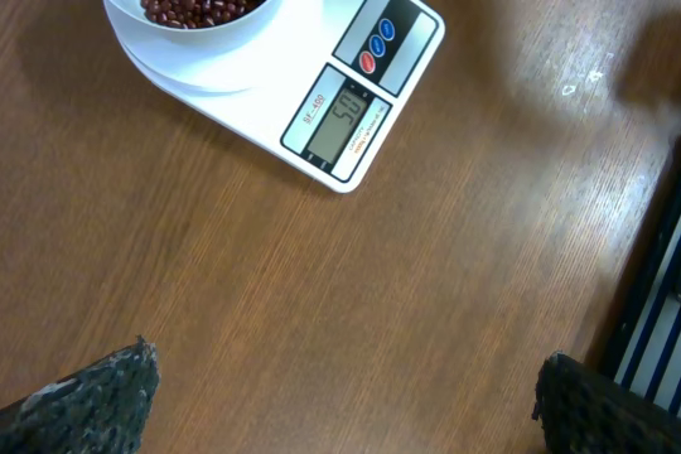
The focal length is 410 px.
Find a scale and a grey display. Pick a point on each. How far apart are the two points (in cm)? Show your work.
Scale: pixel (307, 90), depth ≈ 28.4 cm
Grey display: pixel (346, 112), depth ≈ 28.9 cm
Difference in the image plane ≈ 3.1 cm
Depth difference = 28.9 - 28.4 = 0.5 cm
Straight-line distance = √(difference in the image plane² + depth difference²) = √(3.1² + 0.5²) = 3.1 cm
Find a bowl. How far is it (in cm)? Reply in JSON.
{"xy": [225, 37], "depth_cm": 23.4}
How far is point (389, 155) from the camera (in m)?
0.308
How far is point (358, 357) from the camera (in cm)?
29.7
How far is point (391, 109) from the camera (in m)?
0.295
